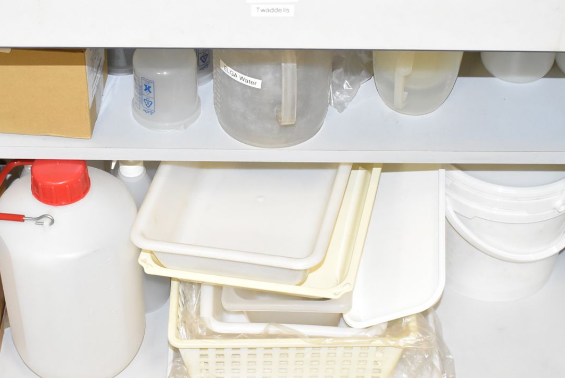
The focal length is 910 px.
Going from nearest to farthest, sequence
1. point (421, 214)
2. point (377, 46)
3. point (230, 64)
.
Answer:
point (377, 46), point (230, 64), point (421, 214)

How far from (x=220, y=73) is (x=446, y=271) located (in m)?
0.61

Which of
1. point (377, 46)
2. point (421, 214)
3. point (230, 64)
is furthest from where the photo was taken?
point (421, 214)

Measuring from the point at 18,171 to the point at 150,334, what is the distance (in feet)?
1.09

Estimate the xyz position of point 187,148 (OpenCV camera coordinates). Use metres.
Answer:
(-0.12, -0.05, 1.15)

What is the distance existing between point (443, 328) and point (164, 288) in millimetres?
462

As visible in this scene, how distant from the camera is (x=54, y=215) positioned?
121 centimetres

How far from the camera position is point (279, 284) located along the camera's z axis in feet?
3.97

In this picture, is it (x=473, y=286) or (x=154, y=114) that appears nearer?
(x=154, y=114)

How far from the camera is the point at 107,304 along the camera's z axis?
1288 mm

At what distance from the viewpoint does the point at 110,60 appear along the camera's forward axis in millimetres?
1287

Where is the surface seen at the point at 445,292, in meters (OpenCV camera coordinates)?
(0.27, 0.17, 1.54)

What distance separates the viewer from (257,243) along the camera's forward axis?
1.28 meters

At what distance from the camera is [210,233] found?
1295 mm

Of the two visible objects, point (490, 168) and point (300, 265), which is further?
point (490, 168)

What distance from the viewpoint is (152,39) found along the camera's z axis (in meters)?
0.94

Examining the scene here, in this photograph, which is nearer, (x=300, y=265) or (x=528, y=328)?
(x=300, y=265)

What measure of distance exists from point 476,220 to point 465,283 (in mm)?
141

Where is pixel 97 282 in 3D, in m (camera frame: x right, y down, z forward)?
(-0.26, 0.13, 1.25)

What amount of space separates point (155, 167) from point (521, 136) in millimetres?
600

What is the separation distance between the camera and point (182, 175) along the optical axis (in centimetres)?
134

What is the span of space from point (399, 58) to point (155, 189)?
380 mm

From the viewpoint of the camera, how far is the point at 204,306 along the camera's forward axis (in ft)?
4.37
